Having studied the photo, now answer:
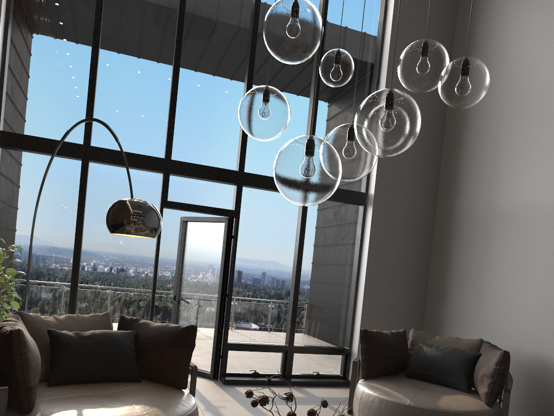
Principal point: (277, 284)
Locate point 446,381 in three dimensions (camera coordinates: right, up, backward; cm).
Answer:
(166, -94, -464)

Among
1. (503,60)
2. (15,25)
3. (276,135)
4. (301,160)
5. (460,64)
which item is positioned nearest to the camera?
(301,160)

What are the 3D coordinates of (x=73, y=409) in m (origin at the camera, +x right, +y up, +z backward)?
(-1.24, -0.76, -2.89)

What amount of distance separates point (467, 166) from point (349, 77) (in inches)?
164

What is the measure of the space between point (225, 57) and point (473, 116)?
10.2 ft

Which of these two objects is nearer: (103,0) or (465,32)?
(103,0)

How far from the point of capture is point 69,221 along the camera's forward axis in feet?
16.9

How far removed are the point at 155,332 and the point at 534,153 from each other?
419 centimetres

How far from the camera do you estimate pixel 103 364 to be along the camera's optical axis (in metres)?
3.52

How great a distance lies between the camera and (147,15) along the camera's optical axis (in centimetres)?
528

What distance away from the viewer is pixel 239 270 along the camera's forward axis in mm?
5795

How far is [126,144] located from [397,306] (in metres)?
3.87

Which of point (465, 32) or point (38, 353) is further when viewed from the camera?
point (465, 32)

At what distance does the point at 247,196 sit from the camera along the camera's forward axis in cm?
578

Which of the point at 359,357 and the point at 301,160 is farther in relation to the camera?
the point at 359,357

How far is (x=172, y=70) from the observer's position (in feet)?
17.5

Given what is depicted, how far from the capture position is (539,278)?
4.72 metres

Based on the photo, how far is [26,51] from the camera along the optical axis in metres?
4.92

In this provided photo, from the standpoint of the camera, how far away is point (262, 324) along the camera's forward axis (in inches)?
233

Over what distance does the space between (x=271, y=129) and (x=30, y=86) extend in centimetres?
407

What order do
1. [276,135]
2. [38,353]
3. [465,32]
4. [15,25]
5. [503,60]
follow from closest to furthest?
[276,135], [38,353], [15,25], [503,60], [465,32]

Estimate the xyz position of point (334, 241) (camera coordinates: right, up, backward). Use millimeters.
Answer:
(753, 566, -6187)

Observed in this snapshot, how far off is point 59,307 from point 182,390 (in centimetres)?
229
